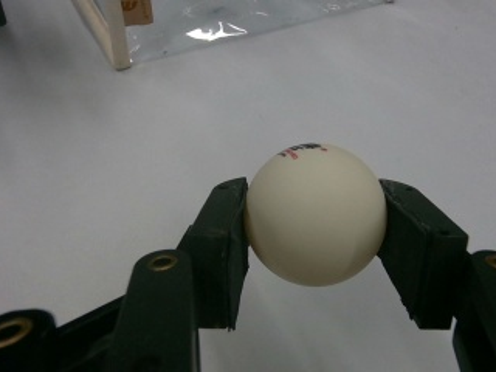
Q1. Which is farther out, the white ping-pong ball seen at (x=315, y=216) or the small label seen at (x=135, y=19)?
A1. the small label

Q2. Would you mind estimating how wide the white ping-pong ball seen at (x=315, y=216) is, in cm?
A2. 3.2 centimeters

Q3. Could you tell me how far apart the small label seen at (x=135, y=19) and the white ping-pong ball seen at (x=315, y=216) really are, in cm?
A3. 19.4 centimeters

